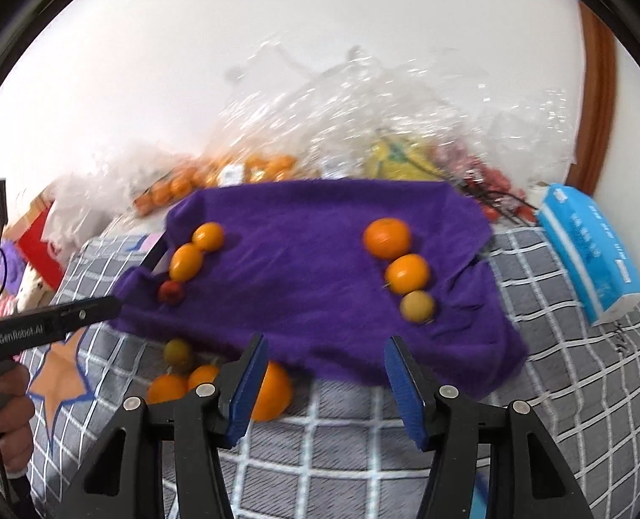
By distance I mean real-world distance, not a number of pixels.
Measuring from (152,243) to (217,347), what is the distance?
0.783 ft

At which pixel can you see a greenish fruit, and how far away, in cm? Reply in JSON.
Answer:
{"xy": [178, 352], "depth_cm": 16.9}

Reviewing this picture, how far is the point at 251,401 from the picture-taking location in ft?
0.256

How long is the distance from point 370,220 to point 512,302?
169mm

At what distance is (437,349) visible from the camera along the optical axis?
136 millimetres

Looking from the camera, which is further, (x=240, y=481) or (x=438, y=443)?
(x=240, y=481)

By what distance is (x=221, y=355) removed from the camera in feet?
0.582

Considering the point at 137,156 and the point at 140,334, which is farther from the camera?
the point at 137,156

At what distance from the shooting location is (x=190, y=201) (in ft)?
1.018

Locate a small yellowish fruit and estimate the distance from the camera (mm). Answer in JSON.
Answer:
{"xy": [417, 305], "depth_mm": 175}

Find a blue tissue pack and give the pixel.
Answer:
[590, 249]

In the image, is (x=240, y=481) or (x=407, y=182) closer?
(x=240, y=481)

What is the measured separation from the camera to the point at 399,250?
21.8cm

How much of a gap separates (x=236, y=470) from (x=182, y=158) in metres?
0.463

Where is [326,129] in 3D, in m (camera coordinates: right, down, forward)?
(0.008, -0.182, 0.331)

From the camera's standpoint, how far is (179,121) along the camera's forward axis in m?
0.402

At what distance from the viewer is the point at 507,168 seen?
289 mm

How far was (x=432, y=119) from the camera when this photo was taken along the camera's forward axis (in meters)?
0.263

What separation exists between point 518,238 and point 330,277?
215 millimetres

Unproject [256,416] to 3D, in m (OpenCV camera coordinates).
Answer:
(-0.039, 0.095, 0.135)
